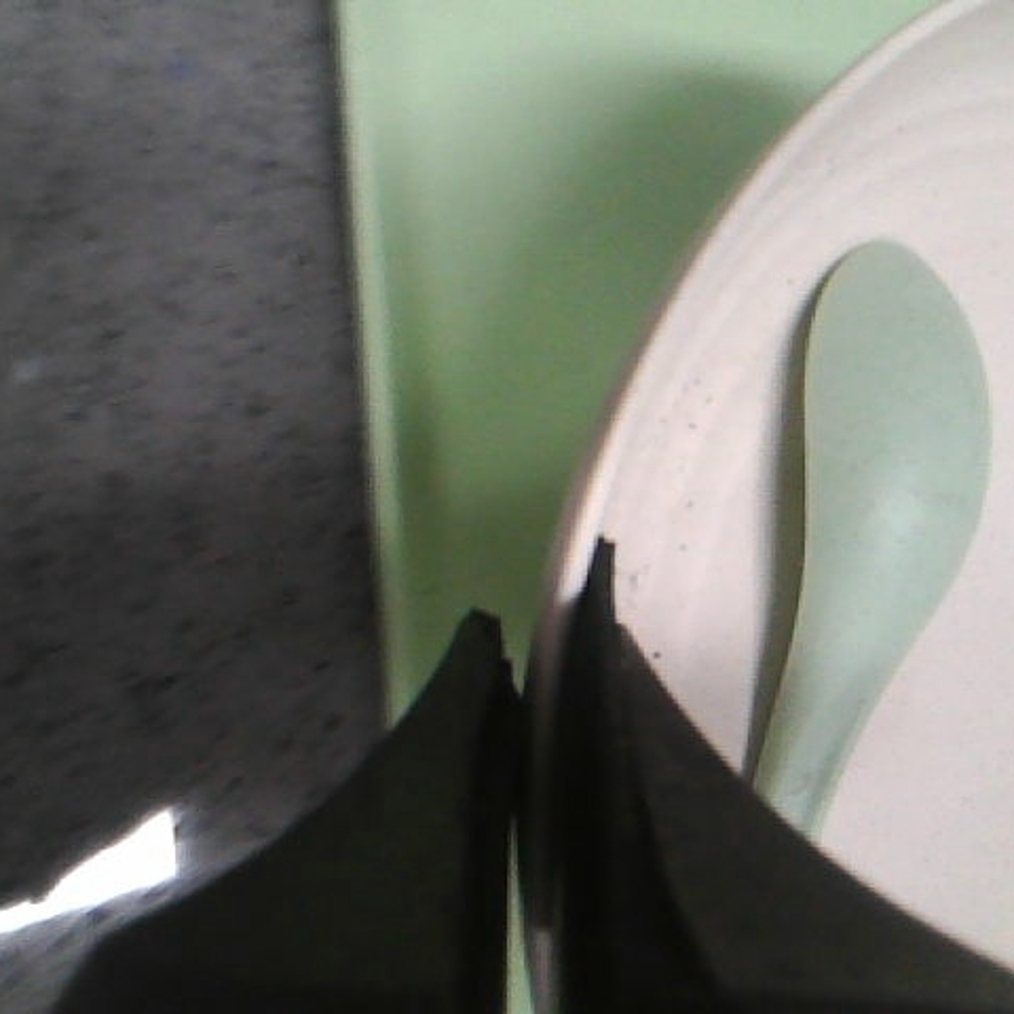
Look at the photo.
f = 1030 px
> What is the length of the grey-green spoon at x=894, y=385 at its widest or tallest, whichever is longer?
approx. 7.8 centimetres
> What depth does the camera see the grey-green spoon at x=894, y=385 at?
approx. 17.0 centimetres
